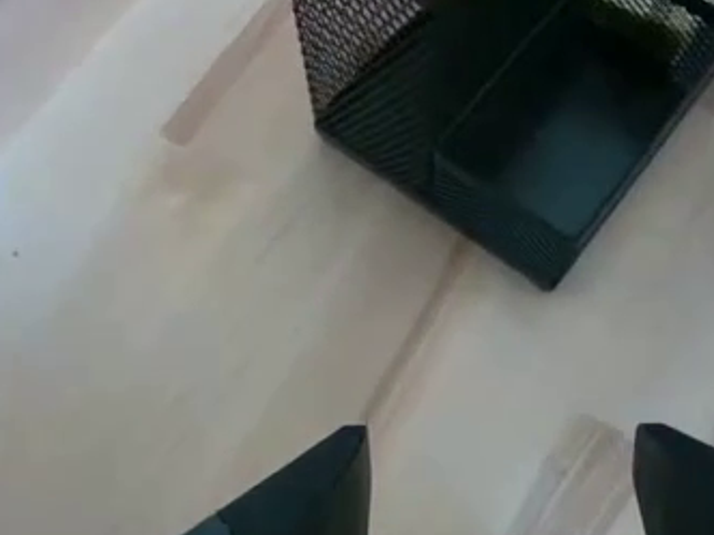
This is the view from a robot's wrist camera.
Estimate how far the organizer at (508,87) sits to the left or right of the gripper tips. right by 1.4 centimeters
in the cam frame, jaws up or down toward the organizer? up
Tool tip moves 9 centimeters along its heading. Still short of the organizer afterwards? yes
